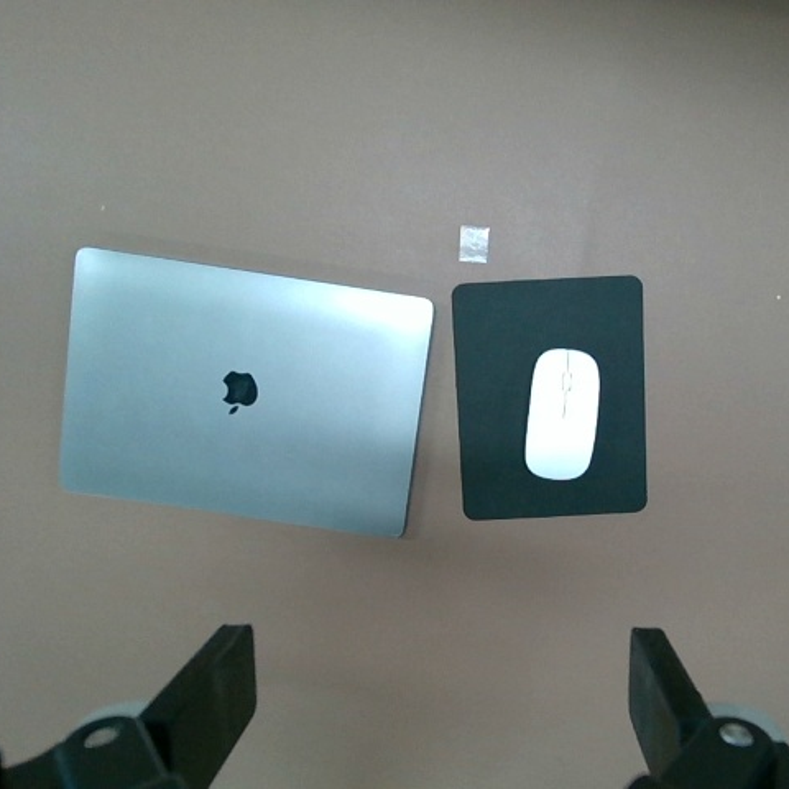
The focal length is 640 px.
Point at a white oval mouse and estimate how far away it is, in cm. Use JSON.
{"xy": [564, 390], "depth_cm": 55.3}
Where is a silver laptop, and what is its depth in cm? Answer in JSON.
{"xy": [242, 393], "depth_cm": 54.3}
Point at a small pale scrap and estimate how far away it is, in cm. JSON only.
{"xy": [472, 237], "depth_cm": 53.9}
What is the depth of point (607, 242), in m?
0.54
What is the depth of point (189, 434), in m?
0.55
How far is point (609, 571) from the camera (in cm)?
57.4
